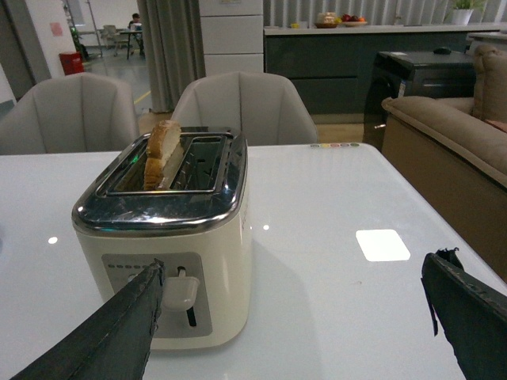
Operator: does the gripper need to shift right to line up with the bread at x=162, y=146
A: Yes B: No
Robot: B
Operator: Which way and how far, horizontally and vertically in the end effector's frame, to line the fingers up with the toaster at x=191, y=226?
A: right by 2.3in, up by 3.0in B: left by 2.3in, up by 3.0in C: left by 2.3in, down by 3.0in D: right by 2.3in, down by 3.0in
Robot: C
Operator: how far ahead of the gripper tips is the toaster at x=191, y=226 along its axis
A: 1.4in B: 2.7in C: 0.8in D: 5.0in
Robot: D
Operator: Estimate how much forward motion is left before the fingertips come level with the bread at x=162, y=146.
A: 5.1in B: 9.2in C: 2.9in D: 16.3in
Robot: B
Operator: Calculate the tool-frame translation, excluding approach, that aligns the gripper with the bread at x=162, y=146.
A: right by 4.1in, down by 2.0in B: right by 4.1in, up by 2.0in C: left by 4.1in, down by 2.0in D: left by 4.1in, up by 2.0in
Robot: C
